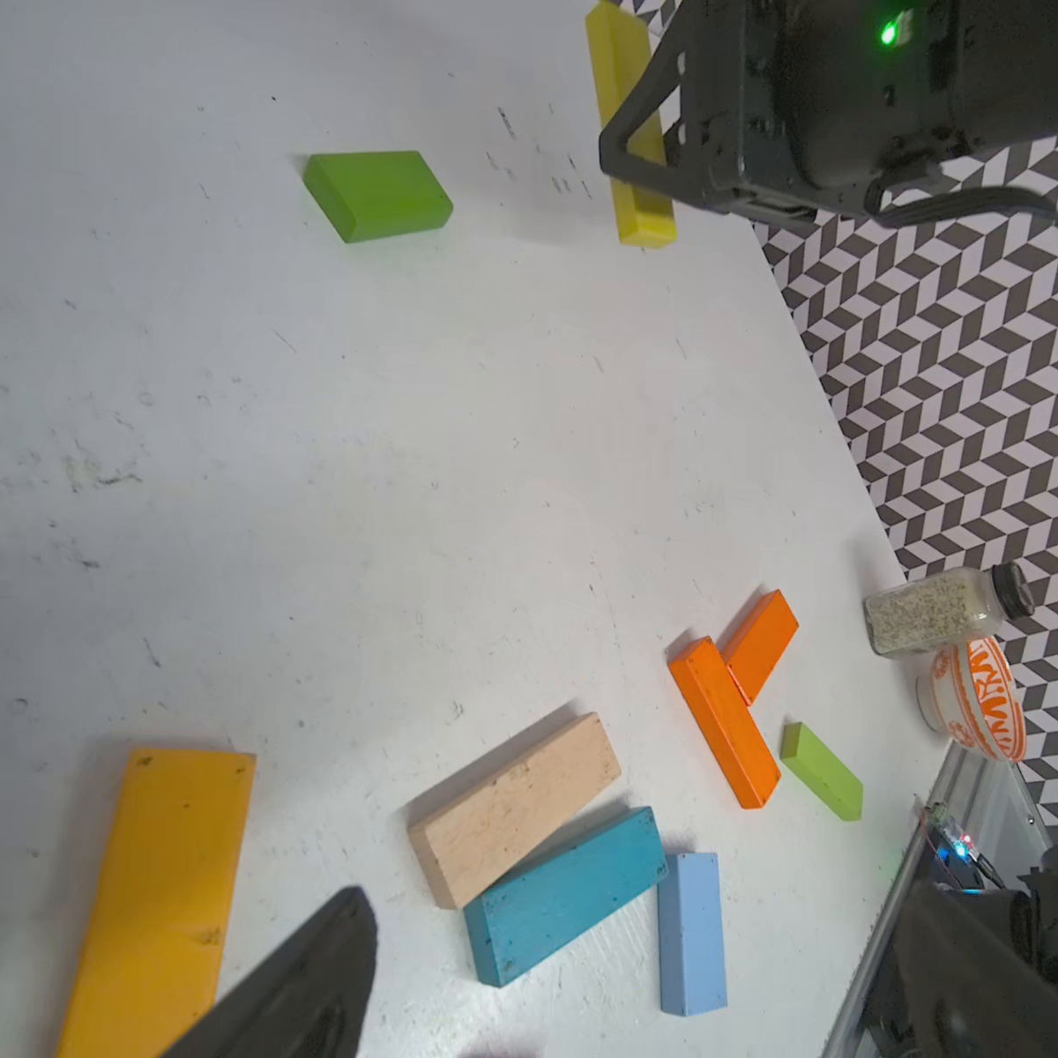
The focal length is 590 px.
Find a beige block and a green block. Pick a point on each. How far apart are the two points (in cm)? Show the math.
Beige block: pixel (500, 821), depth ≈ 22.3 cm
Green block: pixel (376, 192), depth ≈ 26.7 cm
Offset in the image plane ≈ 25.6 cm
Depth offset = 26.7 − 22.3 = 4.4 cm
Straight-line distance = √(offset in the image plane² + depth offset²) = √(25.6² + 4.4²) = 26.0 cm
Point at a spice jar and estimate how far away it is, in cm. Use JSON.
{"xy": [958, 604], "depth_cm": 45.1}
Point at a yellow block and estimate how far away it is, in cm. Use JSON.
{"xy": [146, 979], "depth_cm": 14.6}
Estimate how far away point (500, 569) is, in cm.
27.1
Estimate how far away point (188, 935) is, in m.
0.153
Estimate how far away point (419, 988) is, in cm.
19.9
